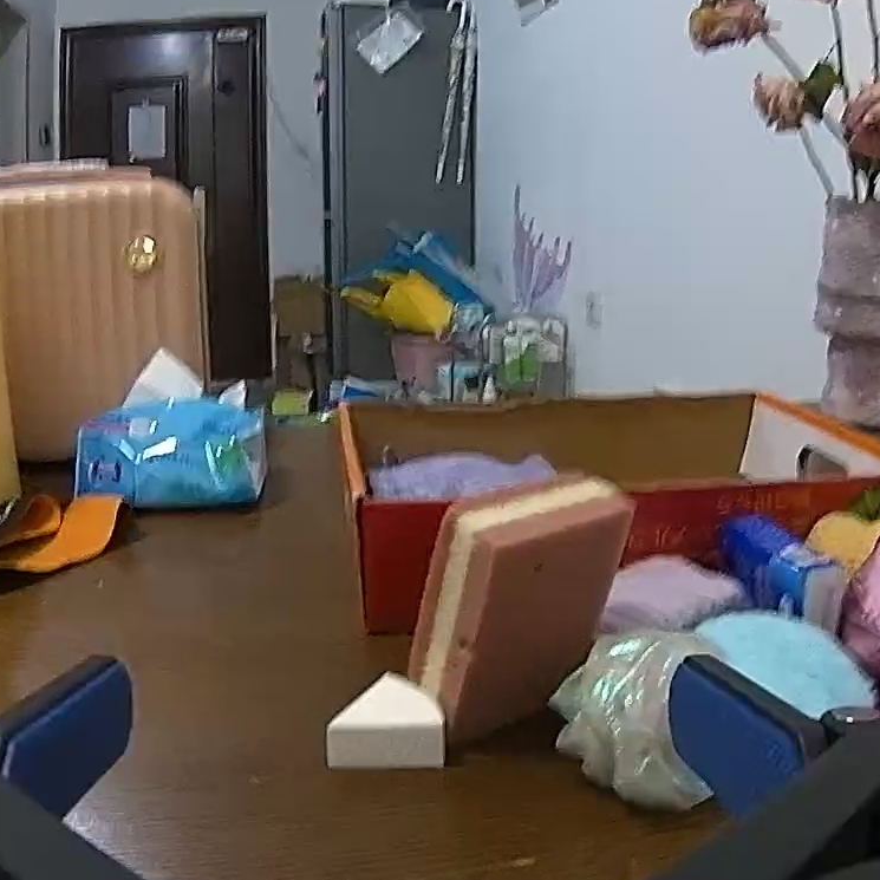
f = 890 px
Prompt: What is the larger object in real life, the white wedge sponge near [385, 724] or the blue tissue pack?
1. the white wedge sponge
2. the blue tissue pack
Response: 2.

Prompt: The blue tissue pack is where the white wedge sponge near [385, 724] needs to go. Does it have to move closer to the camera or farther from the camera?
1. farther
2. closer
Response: 1.

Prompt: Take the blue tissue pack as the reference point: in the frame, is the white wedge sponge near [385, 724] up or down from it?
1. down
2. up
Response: 1.

